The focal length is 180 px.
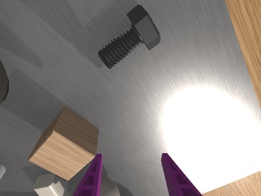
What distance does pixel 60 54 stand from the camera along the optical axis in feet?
0.472

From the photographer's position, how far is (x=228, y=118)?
7.25 inches

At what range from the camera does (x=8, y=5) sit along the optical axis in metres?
0.128

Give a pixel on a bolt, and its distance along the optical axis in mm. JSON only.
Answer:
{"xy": [131, 37], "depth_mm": 127}

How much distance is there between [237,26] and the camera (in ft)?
0.491

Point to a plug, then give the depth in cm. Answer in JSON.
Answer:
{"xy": [50, 189], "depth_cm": 18.4}

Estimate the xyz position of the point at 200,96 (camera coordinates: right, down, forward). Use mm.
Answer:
(65, 1, 171)

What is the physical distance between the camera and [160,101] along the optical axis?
6.67 inches

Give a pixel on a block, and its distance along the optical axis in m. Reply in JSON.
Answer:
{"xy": [66, 145], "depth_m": 0.133}

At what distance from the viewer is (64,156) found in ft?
0.451

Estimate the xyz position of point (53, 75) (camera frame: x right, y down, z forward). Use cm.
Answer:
(-6.6, -1.8, 15.1)

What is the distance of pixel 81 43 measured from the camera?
142 mm

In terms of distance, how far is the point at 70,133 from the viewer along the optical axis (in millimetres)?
139
